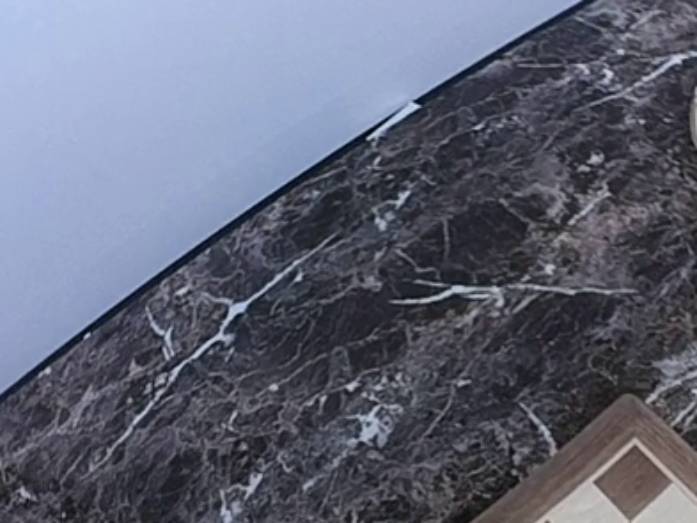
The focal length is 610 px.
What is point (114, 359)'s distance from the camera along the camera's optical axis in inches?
20.05

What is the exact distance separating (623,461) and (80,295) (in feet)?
1.575

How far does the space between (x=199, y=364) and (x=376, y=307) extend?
15.0 cm

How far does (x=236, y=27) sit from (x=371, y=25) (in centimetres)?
12.6

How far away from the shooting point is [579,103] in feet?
1.594

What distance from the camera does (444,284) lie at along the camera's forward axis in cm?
42.7

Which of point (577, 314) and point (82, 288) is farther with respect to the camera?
point (82, 288)

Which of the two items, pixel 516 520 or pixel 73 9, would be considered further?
pixel 73 9

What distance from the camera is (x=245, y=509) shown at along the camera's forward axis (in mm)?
379

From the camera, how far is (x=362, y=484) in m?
0.361

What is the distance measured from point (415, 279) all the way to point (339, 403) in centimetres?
10.6

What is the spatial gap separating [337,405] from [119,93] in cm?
29.4

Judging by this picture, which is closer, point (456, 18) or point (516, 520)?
point (516, 520)

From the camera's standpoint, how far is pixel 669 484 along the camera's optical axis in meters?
0.267

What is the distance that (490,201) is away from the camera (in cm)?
45.8

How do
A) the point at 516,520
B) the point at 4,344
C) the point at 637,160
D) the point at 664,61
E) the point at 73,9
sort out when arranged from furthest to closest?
1. the point at 4,344
2. the point at 664,61
3. the point at 637,160
4. the point at 73,9
5. the point at 516,520

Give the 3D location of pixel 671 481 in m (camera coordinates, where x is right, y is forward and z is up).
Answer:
(0.163, 0.268, -0.115)

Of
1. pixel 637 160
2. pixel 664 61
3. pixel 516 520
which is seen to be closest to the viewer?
pixel 516 520

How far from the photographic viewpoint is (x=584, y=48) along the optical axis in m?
0.525

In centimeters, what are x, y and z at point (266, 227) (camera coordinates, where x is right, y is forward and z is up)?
(-7.2, 53.1, 2.9)

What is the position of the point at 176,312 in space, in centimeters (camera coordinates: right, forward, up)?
(-14.9, 51.2, -4.4)

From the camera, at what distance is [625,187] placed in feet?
1.368

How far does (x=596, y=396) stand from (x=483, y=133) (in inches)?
10.06
